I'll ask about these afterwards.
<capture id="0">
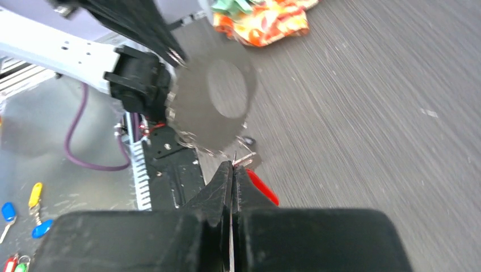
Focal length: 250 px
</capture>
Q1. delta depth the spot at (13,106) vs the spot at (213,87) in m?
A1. 0.131 m, approximately.

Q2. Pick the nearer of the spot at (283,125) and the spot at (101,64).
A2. Closer: the spot at (101,64)

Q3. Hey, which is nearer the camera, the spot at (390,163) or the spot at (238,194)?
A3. That would be the spot at (238,194).

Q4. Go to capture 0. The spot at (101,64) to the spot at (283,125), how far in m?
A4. Just about 0.302 m.

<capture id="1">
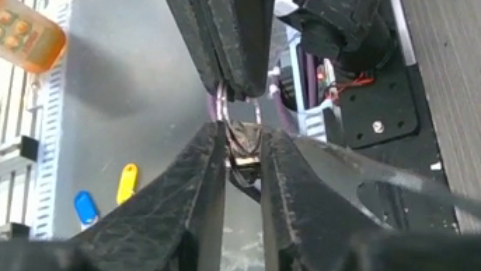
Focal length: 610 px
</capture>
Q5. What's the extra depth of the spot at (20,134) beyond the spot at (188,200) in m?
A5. Something like 0.747 m.

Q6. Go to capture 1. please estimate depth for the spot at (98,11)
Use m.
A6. Its depth is about 0.848 m.

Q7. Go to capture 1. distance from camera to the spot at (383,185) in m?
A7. Around 0.544 m.

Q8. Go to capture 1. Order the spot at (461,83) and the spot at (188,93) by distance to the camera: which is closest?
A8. The closer one is the spot at (461,83).

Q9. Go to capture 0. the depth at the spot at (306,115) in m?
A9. Roughly 0.425 m from the viewpoint.

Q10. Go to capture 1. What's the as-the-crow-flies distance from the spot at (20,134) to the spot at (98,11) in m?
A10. That's roughly 0.201 m.

